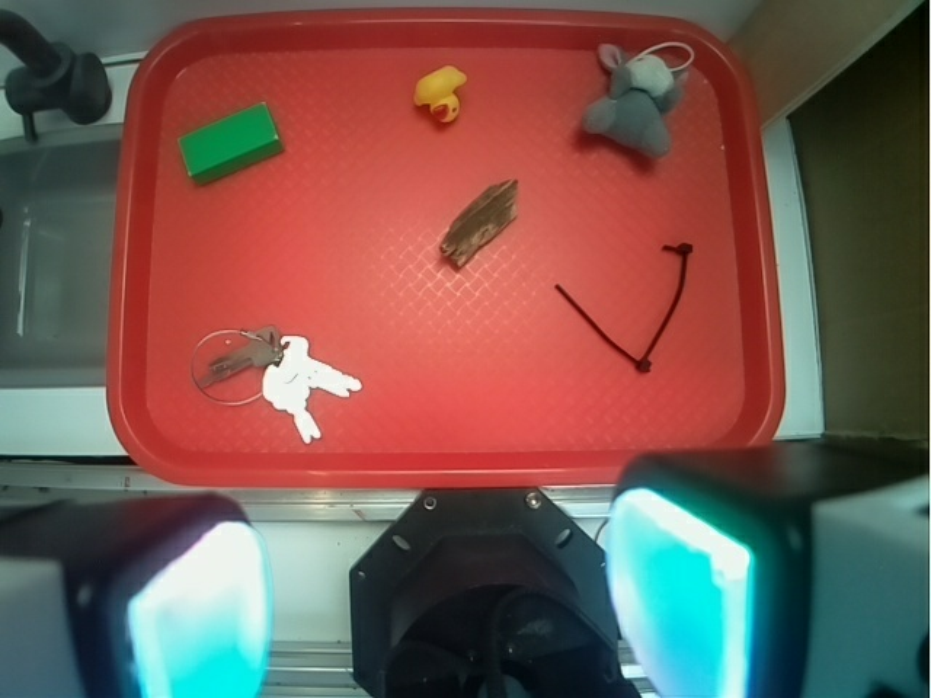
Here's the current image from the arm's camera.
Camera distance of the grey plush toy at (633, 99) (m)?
0.271

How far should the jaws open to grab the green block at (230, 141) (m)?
0.035

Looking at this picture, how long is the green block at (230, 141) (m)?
0.061

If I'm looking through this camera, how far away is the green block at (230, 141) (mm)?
290

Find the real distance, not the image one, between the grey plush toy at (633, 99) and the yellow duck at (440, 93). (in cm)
11.5

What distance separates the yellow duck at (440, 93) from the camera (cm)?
29.0

